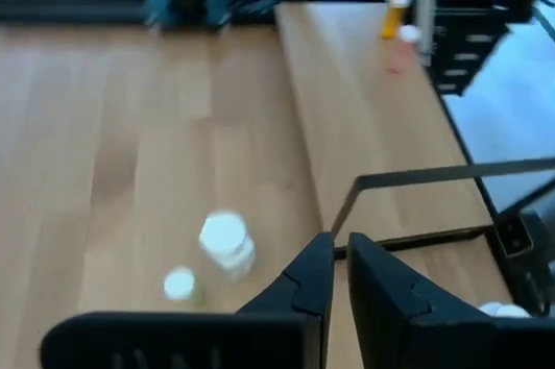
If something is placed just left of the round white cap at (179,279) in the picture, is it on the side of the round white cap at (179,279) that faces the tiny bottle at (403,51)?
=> No.
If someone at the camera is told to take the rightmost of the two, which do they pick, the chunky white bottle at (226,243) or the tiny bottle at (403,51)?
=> The tiny bottle.
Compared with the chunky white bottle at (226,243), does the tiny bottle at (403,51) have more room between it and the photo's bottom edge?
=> Yes.
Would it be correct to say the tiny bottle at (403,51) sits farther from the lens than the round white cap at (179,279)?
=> Yes.
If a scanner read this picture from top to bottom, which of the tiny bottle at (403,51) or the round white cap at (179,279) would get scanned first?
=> The tiny bottle.
